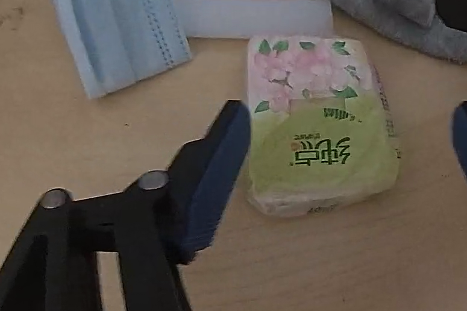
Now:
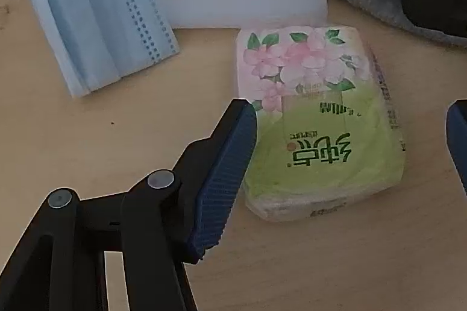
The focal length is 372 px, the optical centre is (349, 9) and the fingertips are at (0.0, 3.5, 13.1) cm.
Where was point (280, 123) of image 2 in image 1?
[286, 124]
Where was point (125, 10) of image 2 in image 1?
[143, 17]
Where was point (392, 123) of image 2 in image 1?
[389, 131]
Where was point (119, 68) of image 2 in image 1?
[135, 72]
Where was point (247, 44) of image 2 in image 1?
[259, 49]
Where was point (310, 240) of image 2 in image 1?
[310, 235]
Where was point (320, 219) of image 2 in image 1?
[319, 216]
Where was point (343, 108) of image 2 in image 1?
[345, 114]
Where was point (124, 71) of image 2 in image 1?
[140, 75]
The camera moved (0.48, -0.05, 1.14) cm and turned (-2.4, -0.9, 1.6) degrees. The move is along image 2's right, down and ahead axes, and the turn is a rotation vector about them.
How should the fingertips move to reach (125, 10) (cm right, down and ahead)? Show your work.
In image 1: (143, 17)
Lens distortion: too large to triangulate
Depth ≈ 12.0 cm
Right of the camera ≈ -8.3 cm
Down from the camera ≈ 0.0 cm
Offset = (right, down, depth) - fingertips = (-8.3, 0.0, 12.0) - (0.0, 3.5, 13.1) = (-8.3, -3.5, -1.1) cm
Between the fingers? no
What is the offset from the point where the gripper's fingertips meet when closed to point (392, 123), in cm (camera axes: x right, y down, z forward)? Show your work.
In image 1: (389, 131)
Lens distortion: too large to triangulate
Depth ≈ 13.3 cm
Right of the camera = (x - centre x) · depth / focal length = (392 - 349) · 13.3 / 372 = 1.5 cm
Down from the camera = (y - centre y) · depth / focal length = (123 - 9) · 13.3 / 372 = 4.1 cm
Offset = (right, down, depth) - fingertips = (1.5, 4.1, 13.3) - (0.0, 3.5, 13.1) = (1.5, 0.6, 0.2) cm
Between the fingers? yes
